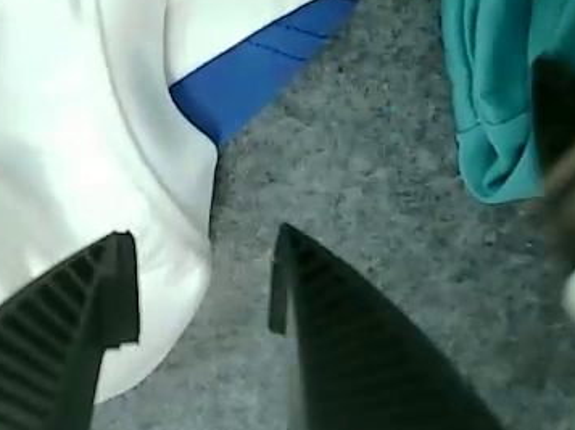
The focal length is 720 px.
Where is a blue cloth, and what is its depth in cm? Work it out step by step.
Pixel: (232, 87)
Edge pixels: (191, 118), (345, 22)
Apparent span = sqrt((345 - 191)^2 + (118 - 22)^2) = 181 px
Real span ≈ 4.5 cm
Distance from the camera = focal length * real span / apparent span = 720 * 4.5 / 181 = 17.9 cm
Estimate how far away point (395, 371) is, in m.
0.094
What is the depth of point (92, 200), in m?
0.168
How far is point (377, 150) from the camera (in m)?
0.201
